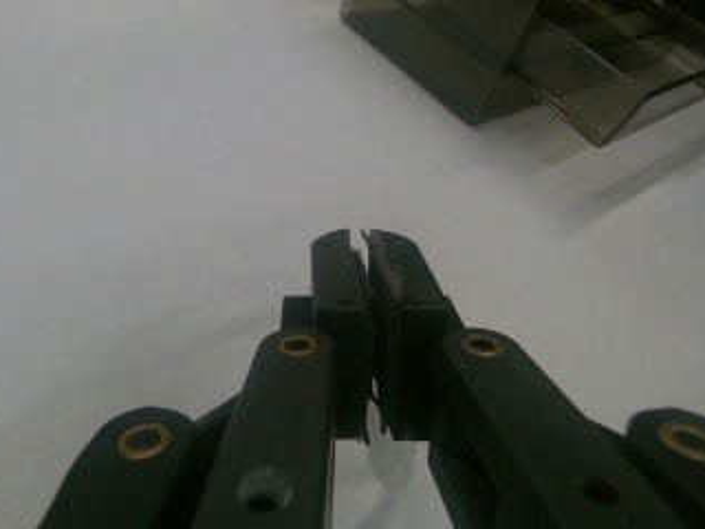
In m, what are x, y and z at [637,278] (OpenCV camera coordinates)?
(0.133, 0.007, 0.236)

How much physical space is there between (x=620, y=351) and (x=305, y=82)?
0.209m

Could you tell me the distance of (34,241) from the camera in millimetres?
167

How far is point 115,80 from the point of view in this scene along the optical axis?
0.781 ft

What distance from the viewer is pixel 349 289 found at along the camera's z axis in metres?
0.085

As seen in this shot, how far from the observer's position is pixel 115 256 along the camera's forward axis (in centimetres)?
17.2

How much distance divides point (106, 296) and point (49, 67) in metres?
0.151

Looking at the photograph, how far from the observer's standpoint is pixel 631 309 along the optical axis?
0.222 m

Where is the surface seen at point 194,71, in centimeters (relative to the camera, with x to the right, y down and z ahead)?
(-8.8, -10.8, 25.9)

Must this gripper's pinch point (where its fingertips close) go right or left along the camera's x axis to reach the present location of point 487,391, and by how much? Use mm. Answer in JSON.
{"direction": "right", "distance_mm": 18}

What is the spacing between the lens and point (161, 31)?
10.93 inches

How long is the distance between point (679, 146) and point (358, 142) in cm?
23.1

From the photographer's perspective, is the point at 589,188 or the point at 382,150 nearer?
the point at 382,150

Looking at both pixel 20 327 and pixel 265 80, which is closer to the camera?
pixel 20 327

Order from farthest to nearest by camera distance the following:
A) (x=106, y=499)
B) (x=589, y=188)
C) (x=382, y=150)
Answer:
(x=589, y=188)
(x=382, y=150)
(x=106, y=499)

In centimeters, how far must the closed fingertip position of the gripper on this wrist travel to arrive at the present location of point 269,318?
7.0

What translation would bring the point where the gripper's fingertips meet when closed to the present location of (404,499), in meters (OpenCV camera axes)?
(0.015, 0.068, 0.031)

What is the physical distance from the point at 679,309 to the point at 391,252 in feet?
0.639

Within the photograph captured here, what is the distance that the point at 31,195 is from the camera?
0.180 metres

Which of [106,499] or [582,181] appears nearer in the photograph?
[106,499]

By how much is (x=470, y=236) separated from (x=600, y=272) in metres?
0.063

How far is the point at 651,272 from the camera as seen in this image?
242 millimetres

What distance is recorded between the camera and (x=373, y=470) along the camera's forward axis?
0.463 feet

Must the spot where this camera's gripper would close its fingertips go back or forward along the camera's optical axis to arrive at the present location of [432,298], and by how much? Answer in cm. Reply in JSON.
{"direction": "back", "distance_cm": 3.1}

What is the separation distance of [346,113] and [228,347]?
0.159 m

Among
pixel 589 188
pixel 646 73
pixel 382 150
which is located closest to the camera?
pixel 382 150

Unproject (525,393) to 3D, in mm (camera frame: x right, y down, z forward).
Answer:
(22, 17, 65)
